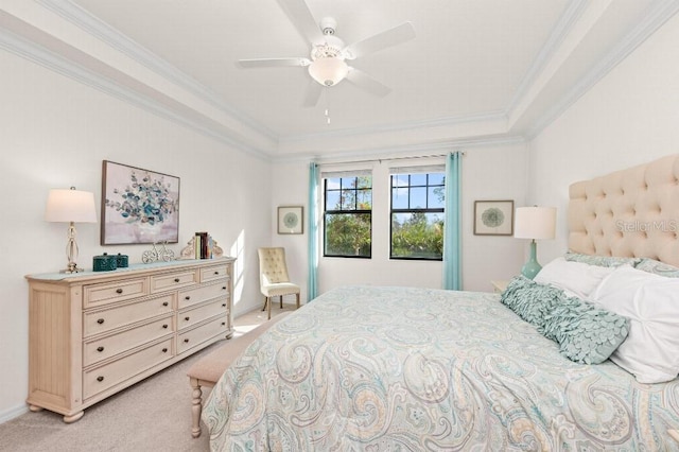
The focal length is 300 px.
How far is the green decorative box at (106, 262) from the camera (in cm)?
227.5
